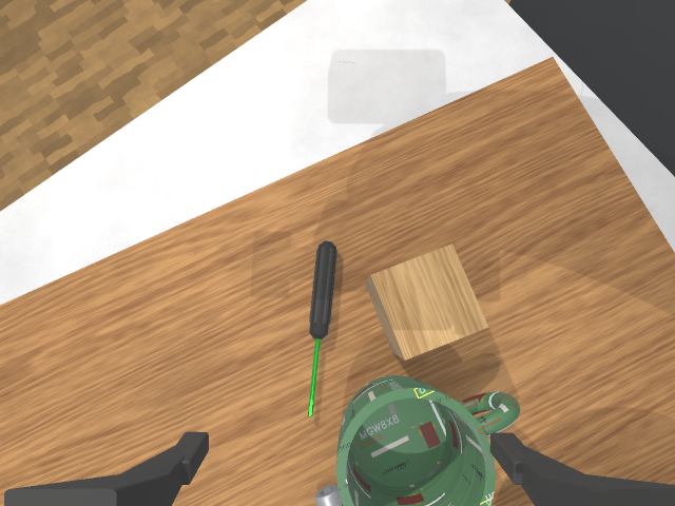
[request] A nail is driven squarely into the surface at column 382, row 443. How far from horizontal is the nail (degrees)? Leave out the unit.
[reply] 90
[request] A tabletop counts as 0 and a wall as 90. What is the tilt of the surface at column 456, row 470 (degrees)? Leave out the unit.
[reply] 87
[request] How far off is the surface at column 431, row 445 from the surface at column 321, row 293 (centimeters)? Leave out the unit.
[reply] 11.7
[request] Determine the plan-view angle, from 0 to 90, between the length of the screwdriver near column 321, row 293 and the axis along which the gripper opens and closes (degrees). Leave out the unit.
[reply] 85
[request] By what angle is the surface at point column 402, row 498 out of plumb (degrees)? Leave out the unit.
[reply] 4
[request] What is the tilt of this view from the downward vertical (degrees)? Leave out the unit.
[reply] 9
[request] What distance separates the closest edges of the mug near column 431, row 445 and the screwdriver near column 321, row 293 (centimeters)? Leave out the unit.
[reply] 1.8
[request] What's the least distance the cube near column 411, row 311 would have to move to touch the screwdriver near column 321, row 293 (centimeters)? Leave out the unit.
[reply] 2.0
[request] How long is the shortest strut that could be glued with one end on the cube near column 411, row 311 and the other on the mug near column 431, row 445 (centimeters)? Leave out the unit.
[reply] 1.2
